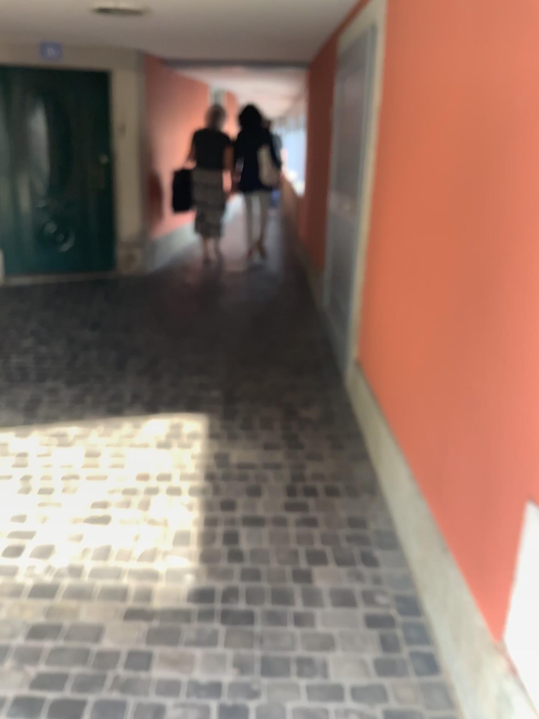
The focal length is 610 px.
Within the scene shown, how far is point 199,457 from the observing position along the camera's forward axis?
278 centimetres

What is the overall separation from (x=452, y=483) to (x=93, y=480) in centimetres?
150

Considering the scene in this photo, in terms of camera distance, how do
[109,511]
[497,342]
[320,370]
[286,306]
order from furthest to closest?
1. [286,306]
2. [320,370]
3. [109,511]
4. [497,342]

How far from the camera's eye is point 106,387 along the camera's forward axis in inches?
136

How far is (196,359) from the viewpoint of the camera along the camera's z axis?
12.7 ft

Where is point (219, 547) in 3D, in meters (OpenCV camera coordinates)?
(-0.18, 0.70, 2.20)

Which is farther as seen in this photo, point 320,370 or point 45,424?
point 320,370

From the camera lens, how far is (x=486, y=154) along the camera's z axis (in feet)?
5.27

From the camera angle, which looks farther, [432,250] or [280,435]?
[280,435]

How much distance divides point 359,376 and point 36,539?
5.93 ft

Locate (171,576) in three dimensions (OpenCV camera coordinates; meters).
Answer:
(-0.33, 0.75, 2.05)

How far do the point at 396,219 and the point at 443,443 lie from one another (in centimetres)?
111

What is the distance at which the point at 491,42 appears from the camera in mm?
1592

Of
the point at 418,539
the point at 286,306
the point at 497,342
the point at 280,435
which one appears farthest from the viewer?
the point at 286,306

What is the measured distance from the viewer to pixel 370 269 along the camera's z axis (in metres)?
3.13

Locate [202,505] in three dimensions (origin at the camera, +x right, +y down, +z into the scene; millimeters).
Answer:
(-263, 612, 2436)

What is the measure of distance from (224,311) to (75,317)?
1.13 metres

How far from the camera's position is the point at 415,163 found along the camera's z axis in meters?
2.31

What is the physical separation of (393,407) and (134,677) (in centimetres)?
144

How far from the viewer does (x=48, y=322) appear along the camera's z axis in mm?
4496

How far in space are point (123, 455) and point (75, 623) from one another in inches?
39.2

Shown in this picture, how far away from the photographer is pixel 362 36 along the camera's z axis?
3.43m

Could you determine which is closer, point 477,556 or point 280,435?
point 477,556
